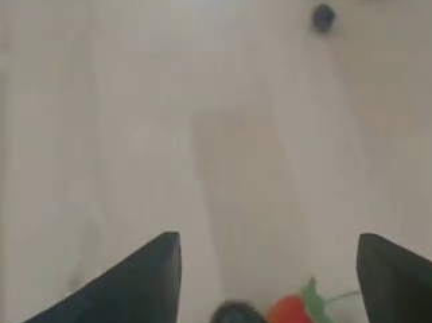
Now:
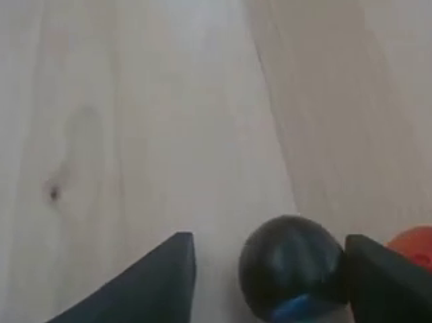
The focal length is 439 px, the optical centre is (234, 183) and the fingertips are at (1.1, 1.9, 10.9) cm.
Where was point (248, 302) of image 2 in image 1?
out of view
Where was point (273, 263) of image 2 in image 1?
out of view
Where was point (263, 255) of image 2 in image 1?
out of view
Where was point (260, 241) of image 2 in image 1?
[217, 315]
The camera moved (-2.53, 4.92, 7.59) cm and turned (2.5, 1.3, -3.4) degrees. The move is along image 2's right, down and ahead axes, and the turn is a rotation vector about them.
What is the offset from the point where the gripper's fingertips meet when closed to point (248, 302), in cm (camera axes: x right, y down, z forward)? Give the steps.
Same point in image 1: out of view, so can't triangulate
Estimated depth ≈ 10.3 cm
Right of the camera = (x − centre x) × depth ÷ focal length = (248 − 234) × 10.3 ÷ 439 = 0.3 cm
Down from the camera = (y − centre y) × depth ÷ focal length = (302 − 183) × 10.3 ÷ 439 = 2.8 cm
Offset = (right, down, depth) − fingertips = (0.3, 2.8, 10.3) − (1.1, 1.9, 10.9) = (-0.8, 0.9, -0.6) cm
Between the fingers? yes
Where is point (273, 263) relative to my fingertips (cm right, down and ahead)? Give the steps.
Same point in image 1: out of view, so can't triangulate
Estimated depth ≈ 10.0 cm
Right of the camera = (x − centre x) × depth ÷ focal length = (273 − 234) × 10.0 ÷ 439 = 0.9 cm
Down from the camera = (y − centre y) × depth ÷ focal length = (263 − 183) × 10.0 ÷ 439 = 1.8 cm
Offset = (right, down, depth) − fingertips = (0.9, 1.8, 10.0) − (1.1, 1.9, 10.9) = (-0.2, -0.1, -0.9) cm
Between the fingers? yes
